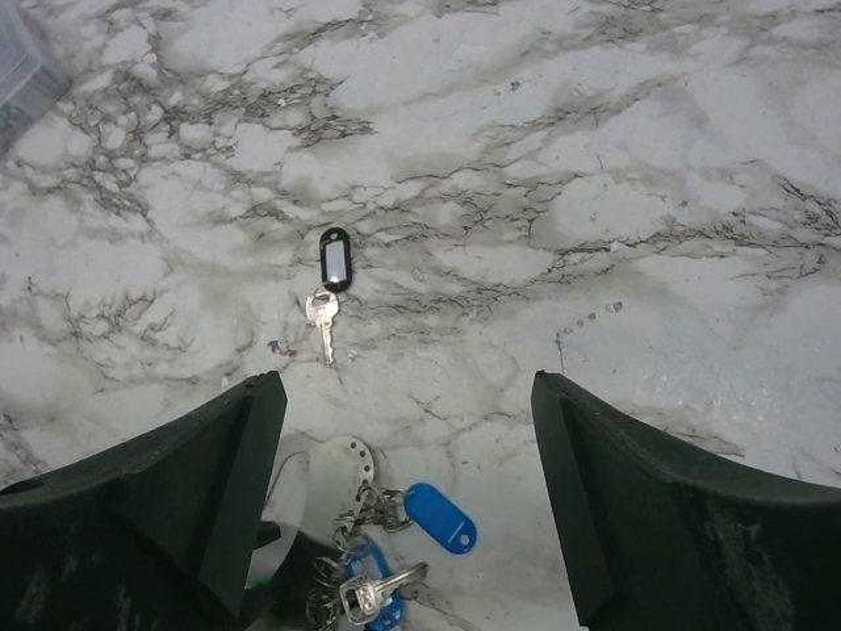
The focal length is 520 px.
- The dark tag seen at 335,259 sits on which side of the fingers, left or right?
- From the hand's current position, the dark tag seen at 335,259 is to the left.
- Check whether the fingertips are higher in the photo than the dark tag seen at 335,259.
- No.
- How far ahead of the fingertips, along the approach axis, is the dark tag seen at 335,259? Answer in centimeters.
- Along the gripper's pointing direction, the dark tag seen at 335,259 lies ahead of the fingertips by 18.3cm.
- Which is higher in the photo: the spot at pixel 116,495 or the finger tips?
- In the photo, the finger tips appear higher than the spot at pixel 116,495.
